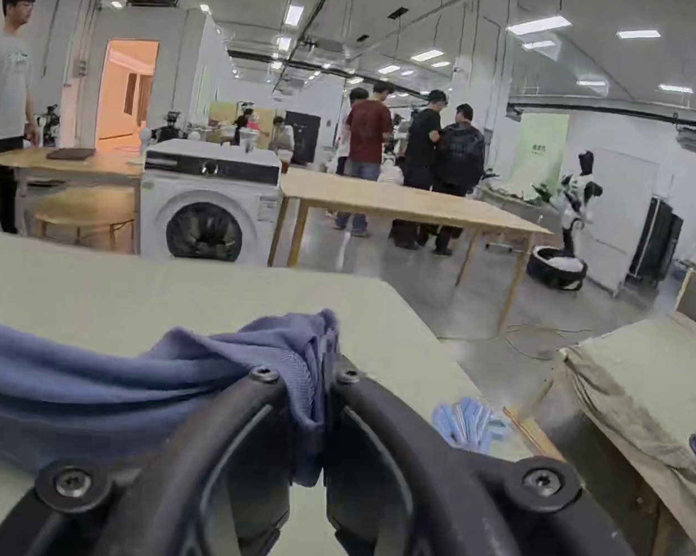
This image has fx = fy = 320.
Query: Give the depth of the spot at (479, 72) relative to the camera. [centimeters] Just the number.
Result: 508.6
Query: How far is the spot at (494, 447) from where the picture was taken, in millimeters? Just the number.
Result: 513
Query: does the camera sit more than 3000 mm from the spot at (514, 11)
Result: Yes
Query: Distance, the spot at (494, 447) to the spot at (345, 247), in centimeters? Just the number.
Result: 263.1
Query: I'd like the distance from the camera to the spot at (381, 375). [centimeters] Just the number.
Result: 65.2
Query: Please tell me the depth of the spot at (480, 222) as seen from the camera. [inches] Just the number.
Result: 63.4
